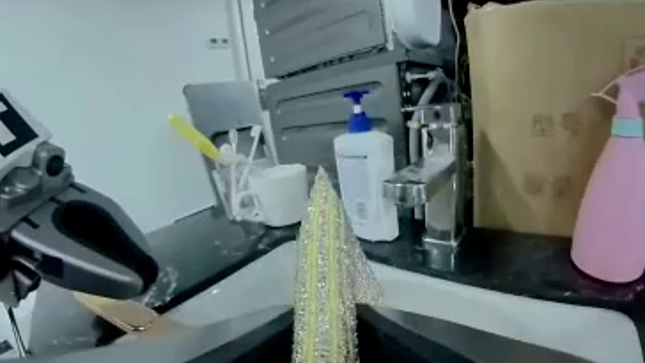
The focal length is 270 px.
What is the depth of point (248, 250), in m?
0.374
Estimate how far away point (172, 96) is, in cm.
187.0
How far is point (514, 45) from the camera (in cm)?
24.4
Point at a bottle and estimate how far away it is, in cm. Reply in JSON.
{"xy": [365, 153], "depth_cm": 32.5}
